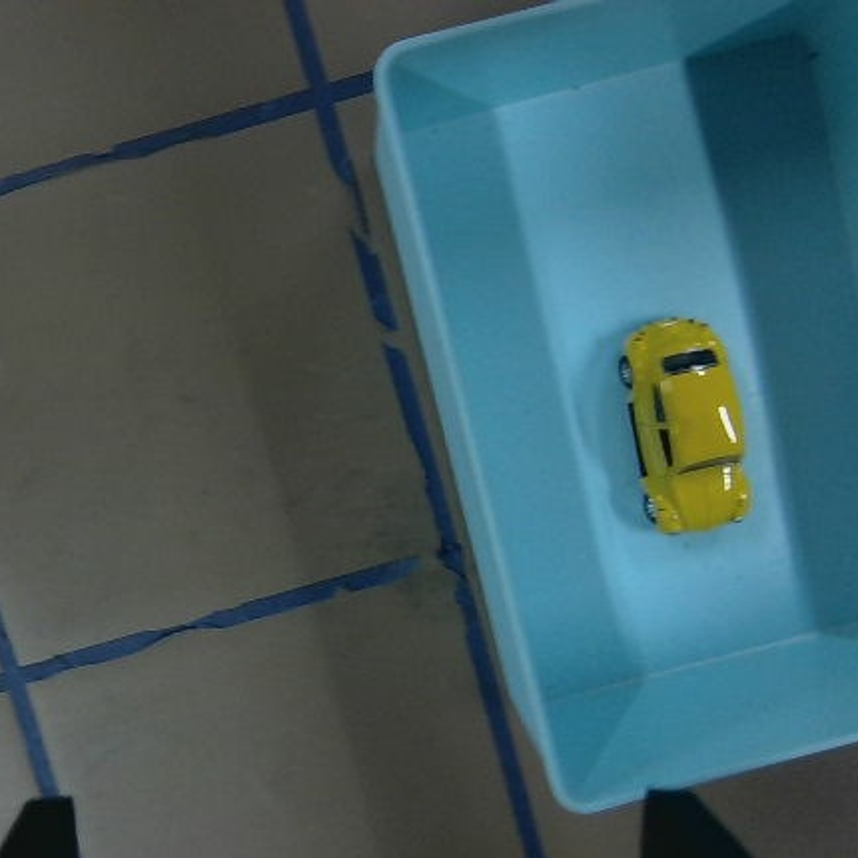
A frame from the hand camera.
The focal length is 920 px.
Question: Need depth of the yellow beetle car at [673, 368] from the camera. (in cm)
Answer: 43.6 cm

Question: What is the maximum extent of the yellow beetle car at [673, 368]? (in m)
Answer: 0.104 m

